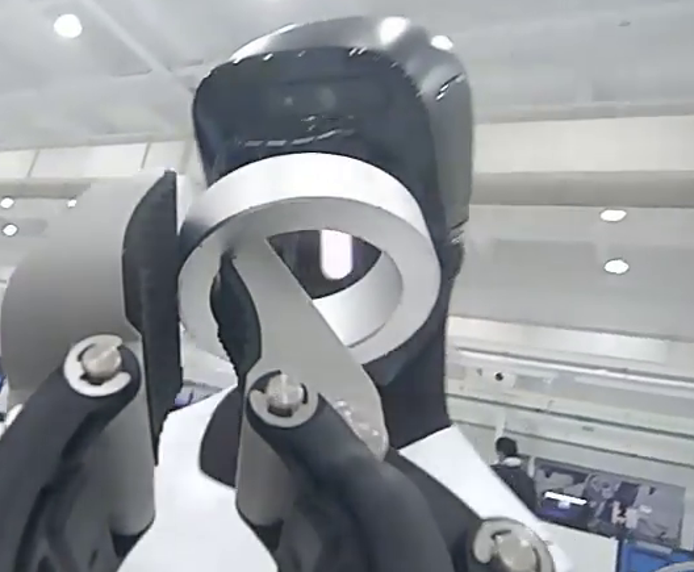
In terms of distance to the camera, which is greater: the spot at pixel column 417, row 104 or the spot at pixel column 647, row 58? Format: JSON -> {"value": "spot at pixel column 647, row 58"}
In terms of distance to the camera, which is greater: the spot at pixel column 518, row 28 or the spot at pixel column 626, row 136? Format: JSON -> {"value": "spot at pixel column 626, row 136"}
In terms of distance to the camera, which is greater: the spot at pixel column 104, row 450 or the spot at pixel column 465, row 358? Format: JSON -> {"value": "spot at pixel column 465, row 358"}
